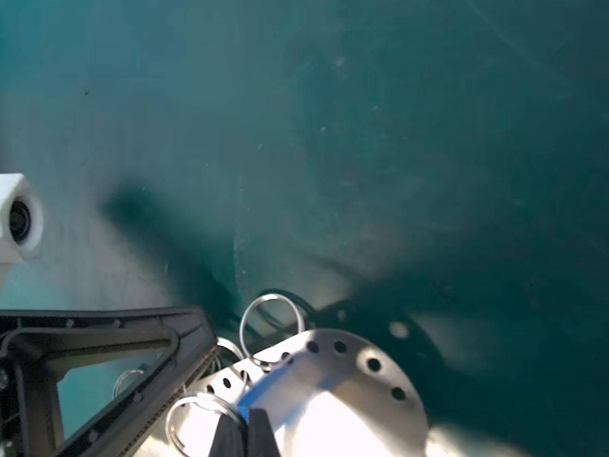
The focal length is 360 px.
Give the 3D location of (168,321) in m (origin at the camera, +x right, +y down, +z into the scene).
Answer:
(-0.047, 0.030, 0.119)

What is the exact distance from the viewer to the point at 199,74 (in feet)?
0.434

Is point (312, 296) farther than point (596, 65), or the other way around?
point (312, 296)

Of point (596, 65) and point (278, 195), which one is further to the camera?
point (278, 195)

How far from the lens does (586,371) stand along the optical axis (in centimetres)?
9.5

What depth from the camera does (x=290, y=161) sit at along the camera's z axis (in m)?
0.120

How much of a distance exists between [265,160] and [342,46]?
0.040 m

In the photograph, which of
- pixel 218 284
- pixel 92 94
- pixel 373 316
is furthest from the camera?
pixel 92 94

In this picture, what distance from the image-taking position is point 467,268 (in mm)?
102

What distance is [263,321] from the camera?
0.132 metres

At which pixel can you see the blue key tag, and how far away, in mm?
[258, 395], 111 mm

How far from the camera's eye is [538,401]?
9.9 centimetres

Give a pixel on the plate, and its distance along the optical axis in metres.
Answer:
[350, 429], 0.115 metres

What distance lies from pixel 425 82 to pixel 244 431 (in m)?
0.092

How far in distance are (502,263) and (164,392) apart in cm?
9.5

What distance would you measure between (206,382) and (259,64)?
4.17 inches

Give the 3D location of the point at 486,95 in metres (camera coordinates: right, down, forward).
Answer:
(0.042, -0.030, 0.096)

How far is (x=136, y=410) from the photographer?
3.82 inches

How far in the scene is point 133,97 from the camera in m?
0.150
